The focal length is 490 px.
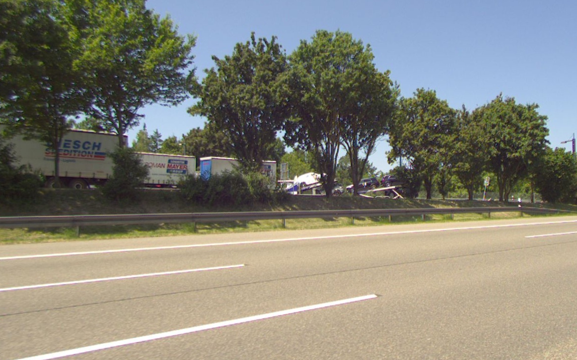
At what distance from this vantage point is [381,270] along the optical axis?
9152 mm

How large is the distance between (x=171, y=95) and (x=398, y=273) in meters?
18.8

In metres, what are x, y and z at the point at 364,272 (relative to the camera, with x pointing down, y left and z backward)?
(1.66, -1.41, -9.03)

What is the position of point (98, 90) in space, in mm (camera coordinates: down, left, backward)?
(-4488, 9964, -26683)

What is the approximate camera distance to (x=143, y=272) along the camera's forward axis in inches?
362

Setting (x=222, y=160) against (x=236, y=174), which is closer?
(x=236, y=174)

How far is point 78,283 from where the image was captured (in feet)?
26.1

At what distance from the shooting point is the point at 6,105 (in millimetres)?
25046

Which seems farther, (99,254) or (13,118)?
(13,118)

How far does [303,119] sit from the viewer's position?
109 ft

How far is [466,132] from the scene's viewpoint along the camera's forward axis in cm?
4037

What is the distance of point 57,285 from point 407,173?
111 ft

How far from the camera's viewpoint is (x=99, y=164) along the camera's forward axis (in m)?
31.8

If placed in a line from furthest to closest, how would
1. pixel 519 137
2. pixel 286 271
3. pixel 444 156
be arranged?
pixel 519 137
pixel 444 156
pixel 286 271

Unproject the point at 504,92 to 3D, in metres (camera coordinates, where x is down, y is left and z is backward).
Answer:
(-8.67, -22.26, -49.87)

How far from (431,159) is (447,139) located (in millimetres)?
2544

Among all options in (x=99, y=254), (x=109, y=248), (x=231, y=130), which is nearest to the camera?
(x=99, y=254)

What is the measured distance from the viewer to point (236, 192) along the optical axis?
90.0ft

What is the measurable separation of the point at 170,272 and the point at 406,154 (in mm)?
34414

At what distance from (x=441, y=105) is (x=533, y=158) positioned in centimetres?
1073

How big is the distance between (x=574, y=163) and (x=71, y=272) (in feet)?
169

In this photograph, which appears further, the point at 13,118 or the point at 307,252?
the point at 13,118

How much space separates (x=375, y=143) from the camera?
121ft
